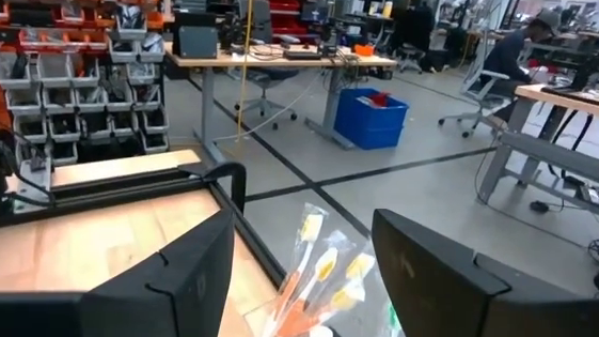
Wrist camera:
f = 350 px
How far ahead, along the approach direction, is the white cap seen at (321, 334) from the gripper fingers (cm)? Roughly 15.6 cm
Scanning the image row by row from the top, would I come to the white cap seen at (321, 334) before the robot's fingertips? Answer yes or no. No
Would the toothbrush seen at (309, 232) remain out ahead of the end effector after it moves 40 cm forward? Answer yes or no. No
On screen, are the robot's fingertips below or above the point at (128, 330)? Above
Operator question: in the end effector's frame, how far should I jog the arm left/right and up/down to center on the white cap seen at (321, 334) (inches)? Right: 1.6 in, then down: 8.4 in
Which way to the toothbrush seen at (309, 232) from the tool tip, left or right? Right
